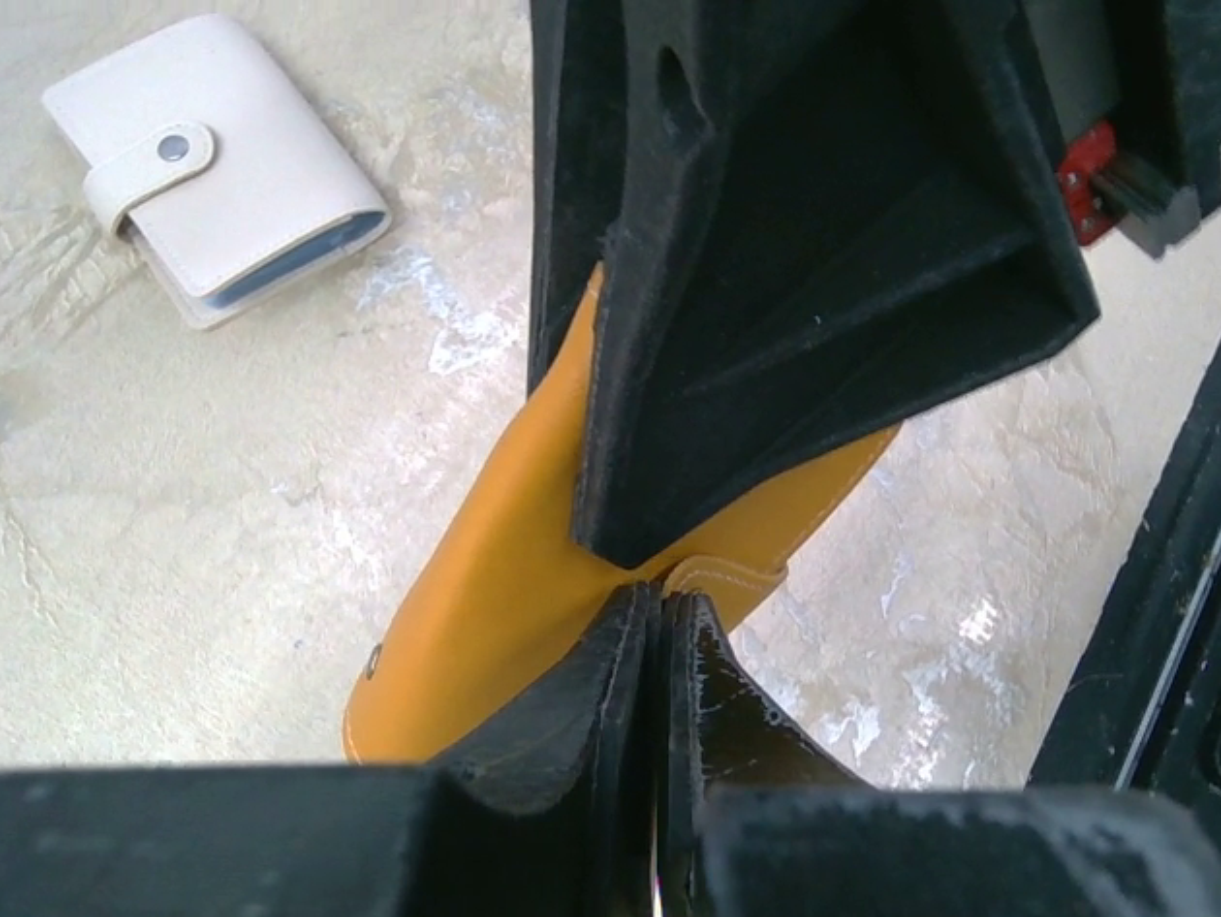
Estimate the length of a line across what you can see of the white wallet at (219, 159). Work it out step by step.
Real size: about 8.0 cm
Edge pixels: (101, 223), (311, 110)
Size in the image = sqrt((311 - 101)^2 + (223 - 110)^2) = 238 px
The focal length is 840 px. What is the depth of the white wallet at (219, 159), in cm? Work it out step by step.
Distance = focal length * real size / size in the image = 840 * 8.0 / 238 = 28.2 cm
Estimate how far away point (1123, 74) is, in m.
0.089
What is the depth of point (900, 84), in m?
0.091
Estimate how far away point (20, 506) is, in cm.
26.5
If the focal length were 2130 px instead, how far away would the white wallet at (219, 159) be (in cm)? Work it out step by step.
Distance = focal length * real size / size in the image = 2130 * 8.0 / 238 = 71.6 cm
